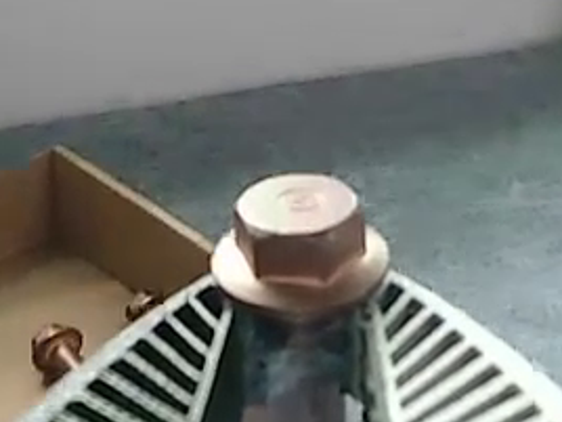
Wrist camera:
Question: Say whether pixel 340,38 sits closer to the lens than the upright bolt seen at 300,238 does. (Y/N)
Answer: N

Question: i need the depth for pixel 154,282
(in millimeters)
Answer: 405 millimeters

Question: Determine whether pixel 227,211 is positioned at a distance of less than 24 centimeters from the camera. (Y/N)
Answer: N

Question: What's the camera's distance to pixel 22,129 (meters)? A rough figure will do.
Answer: 0.54 meters

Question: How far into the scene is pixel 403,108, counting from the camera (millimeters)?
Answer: 592 millimeters

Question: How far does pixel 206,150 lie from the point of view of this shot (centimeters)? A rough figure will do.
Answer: 53 centimeters

